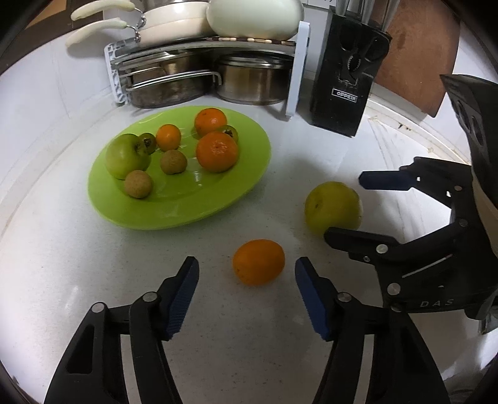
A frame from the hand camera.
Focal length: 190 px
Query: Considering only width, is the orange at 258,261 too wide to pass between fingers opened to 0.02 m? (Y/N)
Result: Y
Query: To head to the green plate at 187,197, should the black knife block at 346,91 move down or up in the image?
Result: Down
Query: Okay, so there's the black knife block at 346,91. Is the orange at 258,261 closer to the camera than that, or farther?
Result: Closer
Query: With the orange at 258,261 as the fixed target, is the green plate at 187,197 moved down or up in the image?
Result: Down
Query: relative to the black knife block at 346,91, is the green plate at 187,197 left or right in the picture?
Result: Left
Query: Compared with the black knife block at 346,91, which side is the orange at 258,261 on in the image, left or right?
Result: Left
